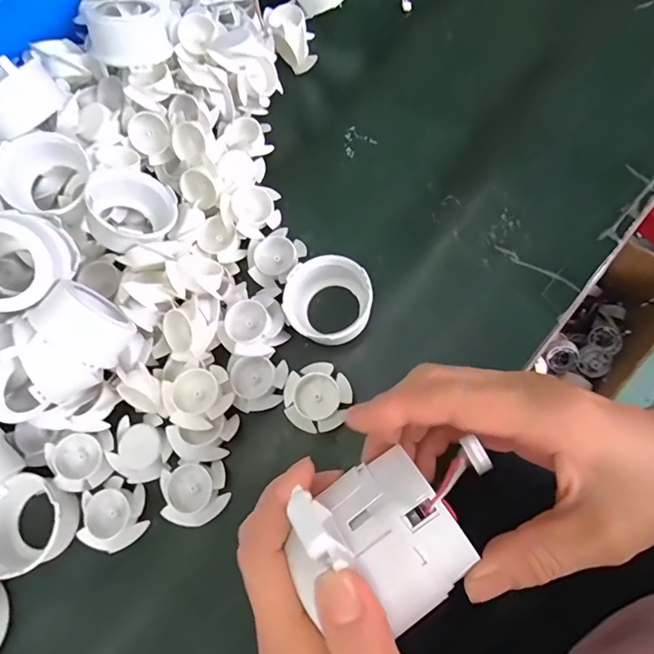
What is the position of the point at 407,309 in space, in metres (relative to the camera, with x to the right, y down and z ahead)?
(0.053, -0.012, 0.302)

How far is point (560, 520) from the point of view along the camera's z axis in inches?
6.78

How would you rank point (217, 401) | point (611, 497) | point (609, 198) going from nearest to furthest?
1. point (611, 497)
2. point (217, 401)
3. point (609, 198)

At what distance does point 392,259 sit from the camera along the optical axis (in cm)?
31.0

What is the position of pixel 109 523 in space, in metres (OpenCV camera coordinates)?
(-0.130, 0.117, 0.274)

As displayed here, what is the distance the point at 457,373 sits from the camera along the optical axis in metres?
0.195

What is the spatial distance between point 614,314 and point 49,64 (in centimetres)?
97.9

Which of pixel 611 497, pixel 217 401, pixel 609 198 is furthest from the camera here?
pixel 609 198

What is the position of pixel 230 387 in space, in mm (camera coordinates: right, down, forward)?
(-59, 37, 284)

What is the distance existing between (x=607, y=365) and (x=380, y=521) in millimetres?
795

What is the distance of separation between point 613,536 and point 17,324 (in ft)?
0.954

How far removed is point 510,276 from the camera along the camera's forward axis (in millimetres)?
295

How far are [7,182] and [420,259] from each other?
265 mm

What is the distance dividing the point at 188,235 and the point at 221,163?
57 millimetres

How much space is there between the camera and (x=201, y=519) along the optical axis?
267 millimetres

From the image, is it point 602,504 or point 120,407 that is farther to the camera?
point 120,407

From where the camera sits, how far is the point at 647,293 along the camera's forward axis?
0.831 metres

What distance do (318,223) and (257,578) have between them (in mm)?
230

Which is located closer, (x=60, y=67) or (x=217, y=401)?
(x=217, y=401)

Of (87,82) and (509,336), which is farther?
(87,82)

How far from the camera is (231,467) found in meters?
0.280

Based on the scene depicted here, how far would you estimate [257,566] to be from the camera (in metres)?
0.170

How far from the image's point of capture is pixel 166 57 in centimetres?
32.5
